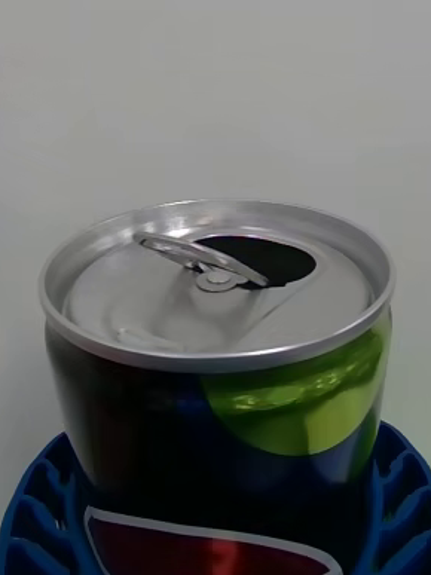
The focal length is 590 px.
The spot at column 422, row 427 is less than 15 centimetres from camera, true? No
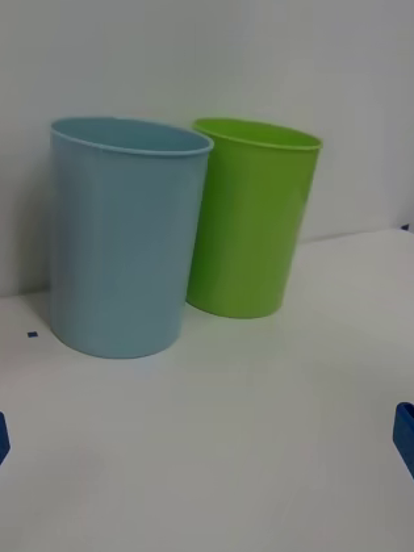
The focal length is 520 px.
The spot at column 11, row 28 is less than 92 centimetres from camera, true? Yes
